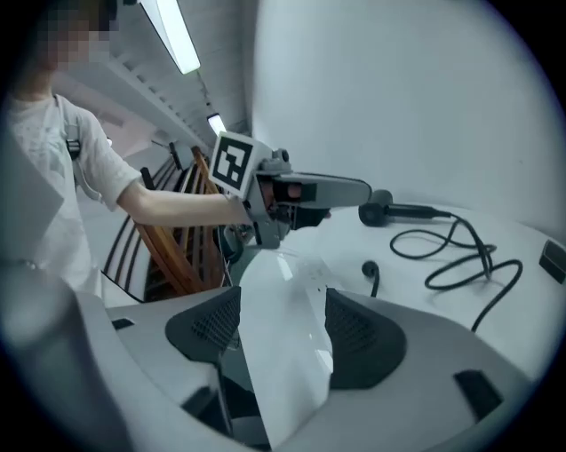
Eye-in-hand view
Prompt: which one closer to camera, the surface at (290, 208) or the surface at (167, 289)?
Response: the surface at (290, 208)

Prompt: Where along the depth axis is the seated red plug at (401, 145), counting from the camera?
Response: not in the image

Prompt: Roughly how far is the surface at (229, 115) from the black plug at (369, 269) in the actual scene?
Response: 324.9 cm

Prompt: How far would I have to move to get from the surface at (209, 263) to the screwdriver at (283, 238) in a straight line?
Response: screwdriver not found

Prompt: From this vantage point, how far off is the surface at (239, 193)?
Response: 14.9 cm

